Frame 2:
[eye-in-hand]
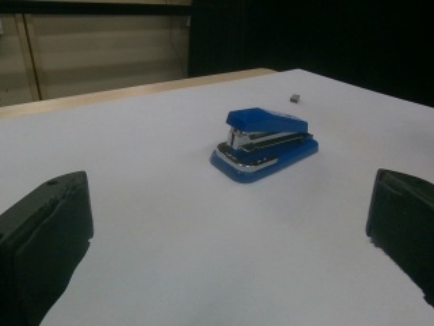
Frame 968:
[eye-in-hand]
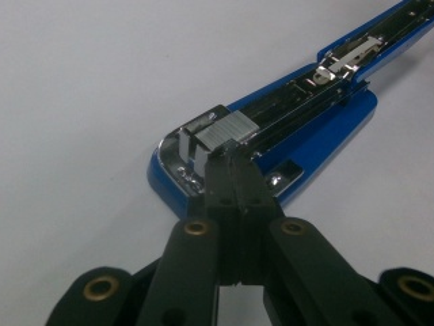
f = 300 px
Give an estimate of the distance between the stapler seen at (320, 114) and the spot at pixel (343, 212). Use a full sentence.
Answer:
The distance of the stapler seen at (320, 114) from the spot at pixel (343, 212) is about 4.7 centimetres.
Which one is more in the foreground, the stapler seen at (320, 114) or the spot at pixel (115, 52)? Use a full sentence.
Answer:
Comparing how far the stapler seen at (320, 114) and the spot at pixel (115, 52) are from the camera, the nearer is the stapler seen at (320, 114).
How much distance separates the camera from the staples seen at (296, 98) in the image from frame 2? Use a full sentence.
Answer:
The camera sees the staples seen at (296, 98) in the image from frame 2 at a depth of 51.1 centimetres.
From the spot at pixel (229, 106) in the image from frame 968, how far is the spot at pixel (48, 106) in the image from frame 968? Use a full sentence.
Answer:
The spot at pixel (229, 106) in the image from frame 968 and the spot at pixel (48, 106) in the image from frame 968 sit about 10.0 centimetres from each other.
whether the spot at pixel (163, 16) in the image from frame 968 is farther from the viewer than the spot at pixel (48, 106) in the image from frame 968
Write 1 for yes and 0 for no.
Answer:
1
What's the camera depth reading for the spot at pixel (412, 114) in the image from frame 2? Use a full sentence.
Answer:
Seen from the camera, the spot at pixel (412, 114) in the image from frame 2 lies at a depth of 52.5 centimetres.
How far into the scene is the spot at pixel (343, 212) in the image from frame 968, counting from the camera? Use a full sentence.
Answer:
The distance between the camera and the spot at pixel (343, 212) in the image from frame 968 comes out to 13.8 centimetres.
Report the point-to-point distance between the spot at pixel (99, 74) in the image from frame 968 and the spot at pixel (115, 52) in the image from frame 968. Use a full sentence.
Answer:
Measured point to point, the spot at pixel (99, 74) in the image from frame 968 and the spot at pixel (115, 52) in the image from frame 968 are 2.5 centimetres apart.
